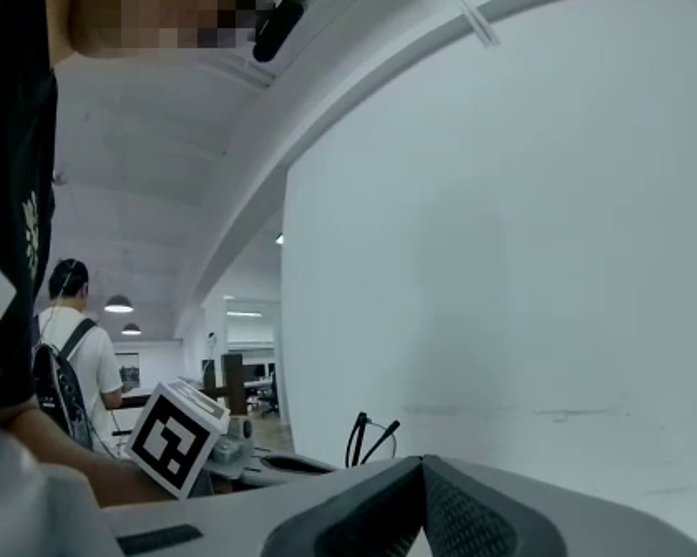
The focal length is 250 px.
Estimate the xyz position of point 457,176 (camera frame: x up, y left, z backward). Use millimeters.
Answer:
(244, -234, -535)

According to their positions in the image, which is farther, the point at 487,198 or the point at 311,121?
the point at 311,121

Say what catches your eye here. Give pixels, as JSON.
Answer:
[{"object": "glasses", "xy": [372, 438]}]

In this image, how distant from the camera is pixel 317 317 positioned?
34.25 inches

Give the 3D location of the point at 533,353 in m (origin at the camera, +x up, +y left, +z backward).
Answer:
(-0.121, -0.314, -0.337)

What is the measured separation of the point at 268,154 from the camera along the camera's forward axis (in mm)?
1506

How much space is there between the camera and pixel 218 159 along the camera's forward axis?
3.066 m

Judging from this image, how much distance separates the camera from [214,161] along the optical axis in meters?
3.076

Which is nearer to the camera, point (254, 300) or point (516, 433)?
point (516, 433)

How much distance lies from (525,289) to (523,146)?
1.003 feet

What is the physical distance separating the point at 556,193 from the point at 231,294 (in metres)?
4.643

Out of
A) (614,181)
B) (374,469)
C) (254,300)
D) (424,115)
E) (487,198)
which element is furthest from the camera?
(254,300)

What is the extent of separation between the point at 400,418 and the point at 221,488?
19.06 inches

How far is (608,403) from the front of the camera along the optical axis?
0.716 feet

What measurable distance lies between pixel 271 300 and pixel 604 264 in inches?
188.87

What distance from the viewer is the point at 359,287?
72.5 cm

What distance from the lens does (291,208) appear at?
46.72 inches

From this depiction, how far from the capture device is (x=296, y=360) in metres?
0.957
